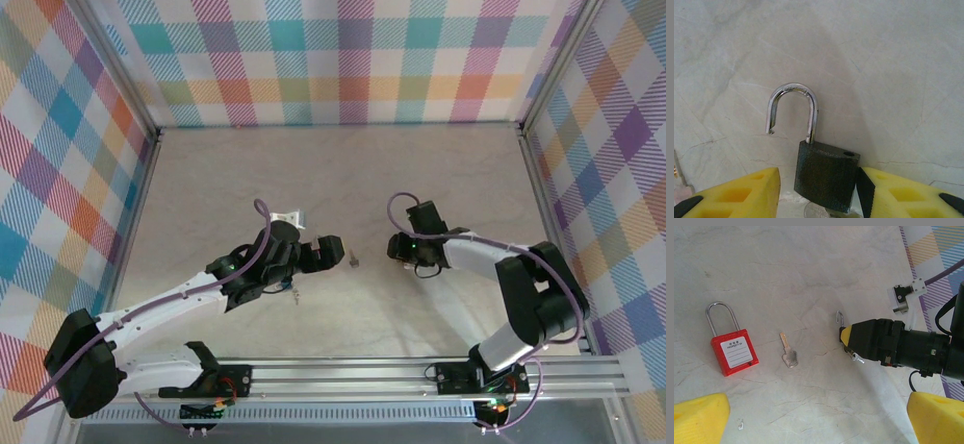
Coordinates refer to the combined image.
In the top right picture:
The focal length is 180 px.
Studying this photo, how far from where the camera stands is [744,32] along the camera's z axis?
4.39 inches

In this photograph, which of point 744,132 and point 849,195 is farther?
point 744,132

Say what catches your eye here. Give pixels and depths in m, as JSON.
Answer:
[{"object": "dark grey padlock", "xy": [827, 175], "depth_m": 0.087}]

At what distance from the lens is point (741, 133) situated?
0.388ft

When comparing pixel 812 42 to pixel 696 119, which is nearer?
pixel 812 42

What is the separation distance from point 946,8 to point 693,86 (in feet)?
0.52

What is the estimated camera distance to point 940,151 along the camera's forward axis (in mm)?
80

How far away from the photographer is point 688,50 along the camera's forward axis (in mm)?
130

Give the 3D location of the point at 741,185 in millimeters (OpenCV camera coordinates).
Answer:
(-30, 30, 71)

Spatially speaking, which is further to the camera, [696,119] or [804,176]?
[696,119]

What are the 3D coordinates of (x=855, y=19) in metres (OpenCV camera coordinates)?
(0.020, -0.045, 0.088)

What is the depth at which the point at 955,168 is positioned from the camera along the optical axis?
3.10 inches

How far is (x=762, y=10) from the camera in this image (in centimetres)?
10.6

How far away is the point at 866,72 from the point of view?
0.09 m

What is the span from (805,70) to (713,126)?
0.264 feet

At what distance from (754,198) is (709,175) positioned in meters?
0.09

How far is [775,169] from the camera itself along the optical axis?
0.09m

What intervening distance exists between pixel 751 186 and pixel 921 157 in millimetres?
77
